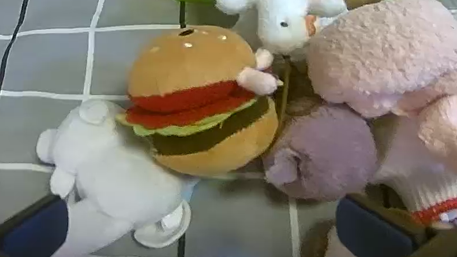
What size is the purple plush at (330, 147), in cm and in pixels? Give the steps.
Physical span: about 5.3 cm
Endpoints: (298, 198), (354, 112)
Span in the image = sqrt((354 - 298)^2 + (198 - 112)^2) = 103 px
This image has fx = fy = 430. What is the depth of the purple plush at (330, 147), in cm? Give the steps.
Depth = focal length * physical span / span in the image = 430 * 5.3 / 103 = 22.1 cm
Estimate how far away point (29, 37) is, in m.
0.320
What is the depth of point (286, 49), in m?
0.226
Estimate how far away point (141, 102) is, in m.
0.195
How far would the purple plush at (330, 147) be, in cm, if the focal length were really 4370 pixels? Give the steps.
Depth = focal length * physical span / span in the image = 4370 * 5.3 / 103 = 224.9 cm
